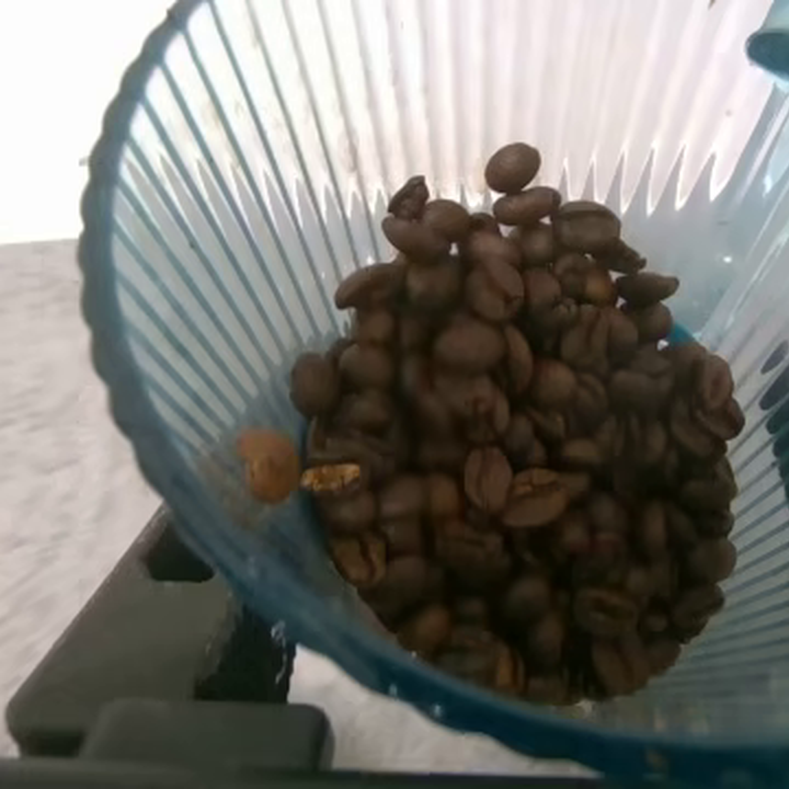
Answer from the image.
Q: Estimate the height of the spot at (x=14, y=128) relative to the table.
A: Its height is 2.2 inches.
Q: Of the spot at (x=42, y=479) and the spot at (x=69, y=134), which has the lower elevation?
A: The spot at (x=42, y=479) is lower.
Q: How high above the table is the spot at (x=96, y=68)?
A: Its height is 3.1 inches.
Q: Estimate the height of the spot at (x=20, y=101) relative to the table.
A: It's 2.6 inches up.
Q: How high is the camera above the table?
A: The camera is at 9.7 inches.
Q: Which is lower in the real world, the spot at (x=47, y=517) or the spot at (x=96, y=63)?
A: The spot at (x=47, y=517) is lower.
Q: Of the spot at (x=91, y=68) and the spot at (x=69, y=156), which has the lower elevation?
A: The spot at (x=69, y=156) is lower.
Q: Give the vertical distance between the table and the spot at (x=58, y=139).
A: It's 2.0 inches up.
